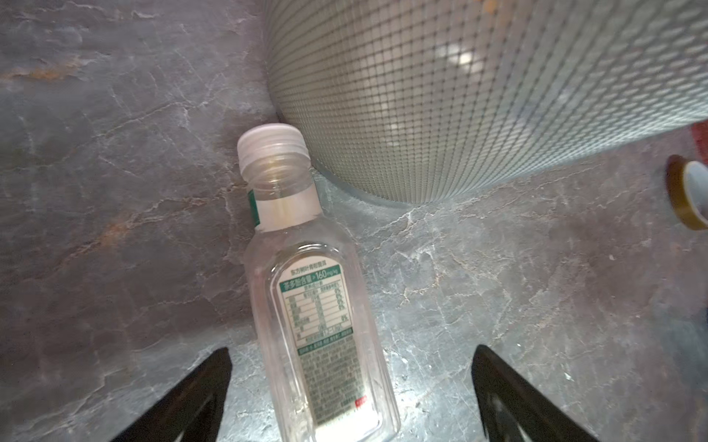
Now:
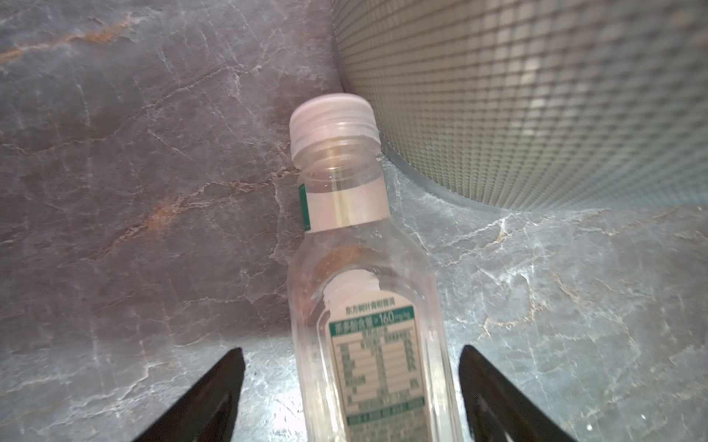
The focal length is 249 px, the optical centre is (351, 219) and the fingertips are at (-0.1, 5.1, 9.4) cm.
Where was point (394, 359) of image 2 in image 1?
[328, 303]
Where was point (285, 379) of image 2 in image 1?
[243, 364]
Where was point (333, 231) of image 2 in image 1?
[278, 224]
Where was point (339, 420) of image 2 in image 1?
[292, 355]
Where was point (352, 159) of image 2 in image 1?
[289, 169]
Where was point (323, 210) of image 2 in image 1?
[269, 212]
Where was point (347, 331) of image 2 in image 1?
[293, 287]
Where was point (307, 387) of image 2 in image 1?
[265, 342]
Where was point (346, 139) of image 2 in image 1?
[283, 155]
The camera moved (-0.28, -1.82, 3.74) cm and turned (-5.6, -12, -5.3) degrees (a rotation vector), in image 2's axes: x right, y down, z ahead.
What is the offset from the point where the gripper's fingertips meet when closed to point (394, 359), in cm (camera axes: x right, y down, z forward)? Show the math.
Same point in image 1: (328, 303)
Lens distortion: small
With the camera's turn undone = (328, 303) rotated by (5.6, 12, 5.3) degrees = (374, 277)
Disparity in y = 277 − 359 = -82 px
Pixels from centre = 277 − 219 = 58 px
Depth = (focal length × move down − pixels from centre × move ahead) / disparity = (249 × (-1.82) − 58 × 3.74) / (-82) = (-453.18 − 216.92) / (-82) = -670.1 / (-82) = 8.2 cm
Right of the camera ≈ 1.4 cm
Down from the camera ≈ 4.3 cm
From the fingertips = (right, down, depth) − fingertips = (1.4, 4.3, 8.2) − (-0.1, 5.1, 9.4) = (1.5, -0.8, -1.2) cm
Is that point where the fingertips would close? maybe
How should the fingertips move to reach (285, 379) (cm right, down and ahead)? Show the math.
Same point in image 1: (243, 364)
Lens distortion: small
With the camera's turn undone = (243, 364) rotated by (5.6, 12, 5.3) degrees = (294, 318)
Disparity in y = 318 − 379 = -61 px
Pixels from centre = 318 − 219 = 99 px
Depth = (focal length × move down − pixels from centre × move ahead) / disparity = (249 × (-1.82) − 99 × 3.74) / (-61) = (-453.18 − 370.26) / (-61) = -823.44 / (-61) = 13.5 cm
Right of the camera ≈ -3.6 cm
Down from the camera ≈ 8.1 cm
From the fingertips = (right, down, depth) − fingertips = (-3.6, 8.1, 13.5) − (-0.1, 5.1, 9.4) = (-3.5, 3.0, 4.1) cm
Is that point where the fingertips would close? no
